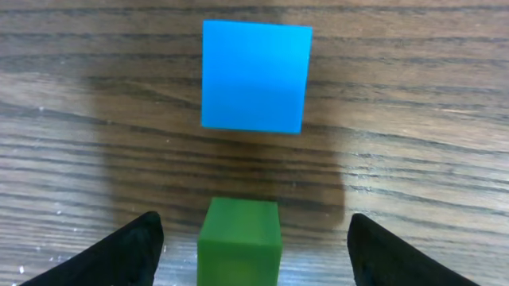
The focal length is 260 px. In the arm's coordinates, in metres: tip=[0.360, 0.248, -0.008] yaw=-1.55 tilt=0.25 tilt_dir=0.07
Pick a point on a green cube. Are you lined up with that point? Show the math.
Green cube: at (239, 239)
Going straight down, the gripper lands at: (254, 225)
Gap right in the image ≈ -0.005 m
Gap up in the image ≈ 0.005 m (measured in the arm's xy plane; from this camera angle, the point appears below the landing spot)
Image right, in the arm's axes = (cos(yaw), sin(yaw)) = (cos(-1.55), sin(-1.55)) = (0.021, -1.000)
Image up, in the arm's axes = (-sin(yaw), cos(yaw)) = (1.000, 0.021)
Move = gap right × image right + gap up × image up = -0.005 × (0.021, -1.000) + 0.005 × (1.000, 0.021) = (0.005, 0.005) m
Goal = tip + move = (0.360, 0.248) + (0.005, 0.005) = (0.365, 0.253) m
Distance to move = √(0.005² + 0.005²) = 0.007 m
Lined up (within 0.02 m)? 0.007 < 0.02, so yes
